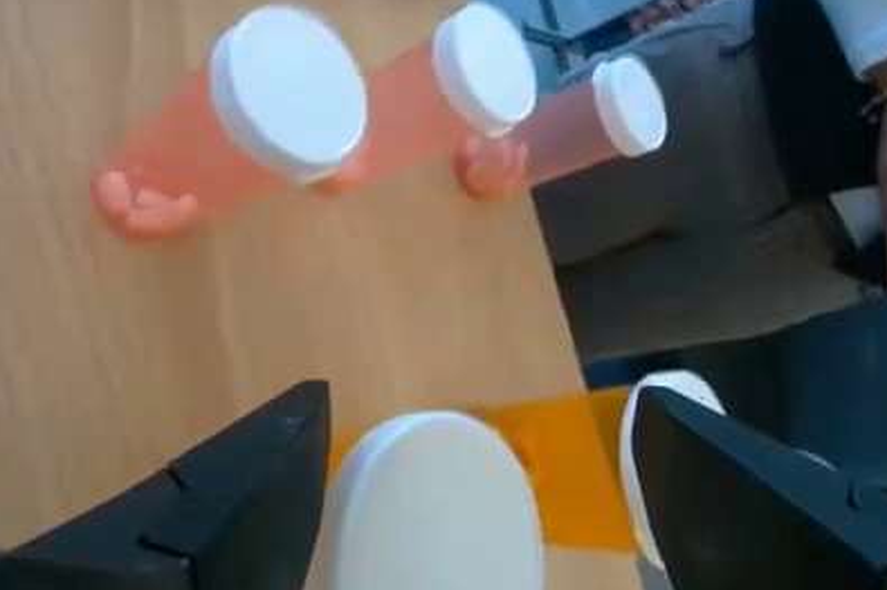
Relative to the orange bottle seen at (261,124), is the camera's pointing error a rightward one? yes
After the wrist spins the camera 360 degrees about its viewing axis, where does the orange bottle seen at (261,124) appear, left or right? left
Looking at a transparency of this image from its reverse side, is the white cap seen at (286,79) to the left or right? right
